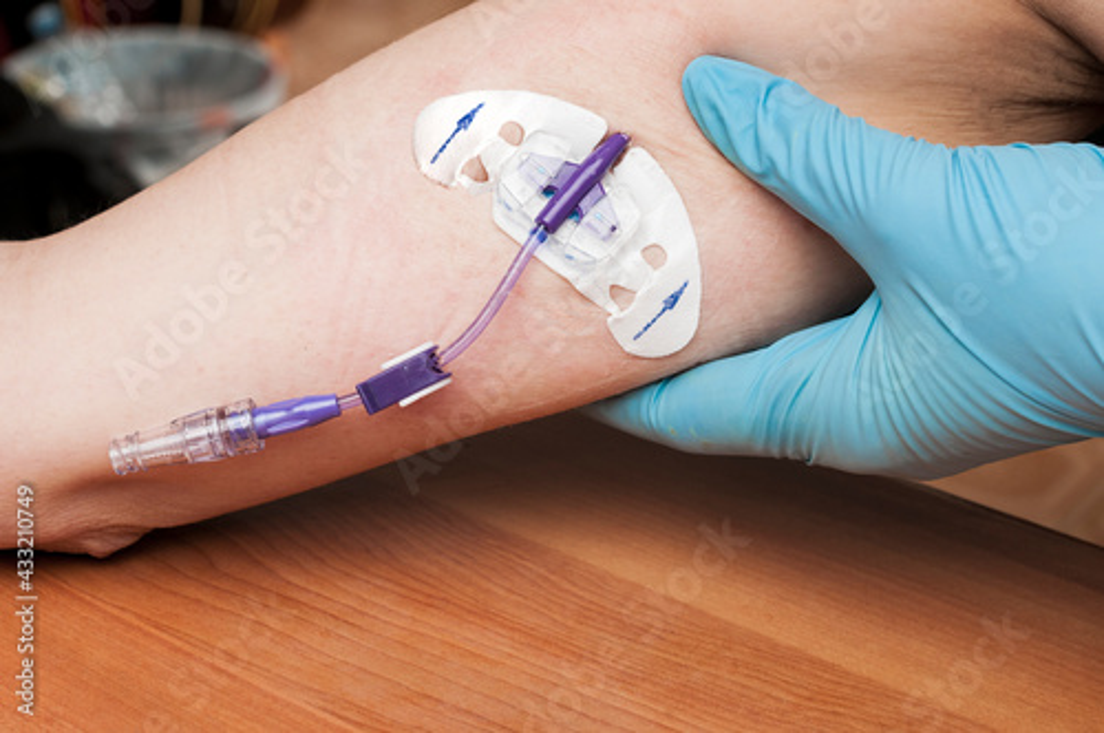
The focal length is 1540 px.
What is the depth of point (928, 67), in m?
0.316
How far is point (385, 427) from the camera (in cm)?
32.2
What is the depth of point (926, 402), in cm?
30.8
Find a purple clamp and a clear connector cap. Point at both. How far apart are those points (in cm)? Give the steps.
Purple clamp: pixel (405, 380), depth ≈ 30.3 cm
Clear connector cap: pixel (190, 440), depth ≈ 30.2 cm
Offset in the image plane ≈ 4.3 cm
Depth offset = 30.3 - 30.2 = 0.1 cm
Distance = √(offset in the image plane² + depth offset²) = √(4.3² + 0.1²) = 4.3 cm
